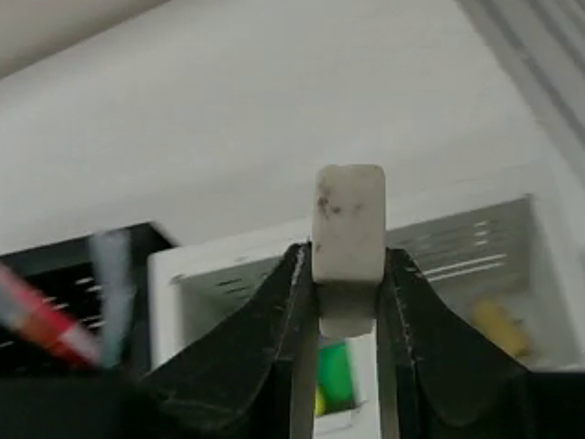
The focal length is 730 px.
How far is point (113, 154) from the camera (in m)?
0.53
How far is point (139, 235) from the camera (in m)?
0.34
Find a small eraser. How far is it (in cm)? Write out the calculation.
Position in the image: (349, 192)
Edges: (312, 250), (384, 250)
Apparent size = 384 - 312 = 72 px
Real size ≈ 1.2 cm
Depth = focal length * real size / apparent size = 730 * 1.2 / 72 = 12.2 cm
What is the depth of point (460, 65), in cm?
50.8
